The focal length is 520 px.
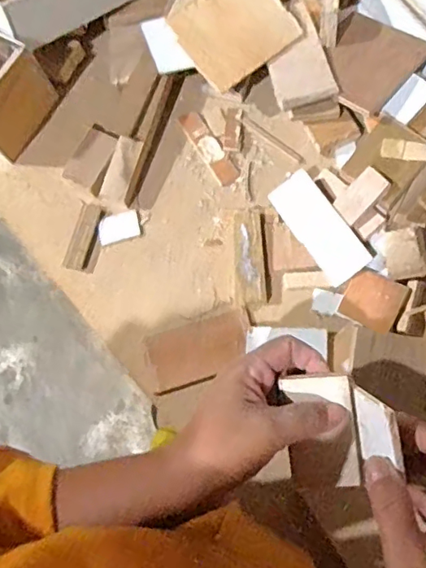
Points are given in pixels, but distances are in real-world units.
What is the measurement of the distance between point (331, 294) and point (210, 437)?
205mm

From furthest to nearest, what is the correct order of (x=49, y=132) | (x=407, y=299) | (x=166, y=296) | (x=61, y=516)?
(x=49, y=132) > (x=166, y=296) > (x=407, y=299) > (x=61, y=516)

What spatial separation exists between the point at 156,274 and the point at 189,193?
0.089 metres

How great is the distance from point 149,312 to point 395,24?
0.373m

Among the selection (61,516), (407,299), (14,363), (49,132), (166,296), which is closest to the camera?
(61,516)

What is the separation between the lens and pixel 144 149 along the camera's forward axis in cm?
52.4

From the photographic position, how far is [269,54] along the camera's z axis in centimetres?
50.7

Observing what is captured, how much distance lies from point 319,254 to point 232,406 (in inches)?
7.94

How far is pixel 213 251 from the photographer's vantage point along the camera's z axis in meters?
0.506

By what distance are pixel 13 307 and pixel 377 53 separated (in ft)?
3.976

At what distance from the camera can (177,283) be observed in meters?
0.504

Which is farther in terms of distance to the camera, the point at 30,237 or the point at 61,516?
the point at 30,237

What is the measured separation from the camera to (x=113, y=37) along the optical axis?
571mm

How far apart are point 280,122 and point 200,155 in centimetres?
9.1

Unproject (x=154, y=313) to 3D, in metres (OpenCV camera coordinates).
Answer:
(-0.053, 0.027, 0.499)

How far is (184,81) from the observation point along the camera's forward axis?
0.559 m

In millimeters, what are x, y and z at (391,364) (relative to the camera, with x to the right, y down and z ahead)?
(151, 68, 426)

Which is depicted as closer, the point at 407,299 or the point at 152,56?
the point at 407,299

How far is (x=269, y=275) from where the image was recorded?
1.596 ft

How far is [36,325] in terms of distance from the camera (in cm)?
142.5

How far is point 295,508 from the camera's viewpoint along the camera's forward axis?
412 millimetres

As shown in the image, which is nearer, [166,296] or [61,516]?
[61,516]

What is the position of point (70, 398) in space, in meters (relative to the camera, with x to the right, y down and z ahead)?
(-0.349, 0.282, 1.357)
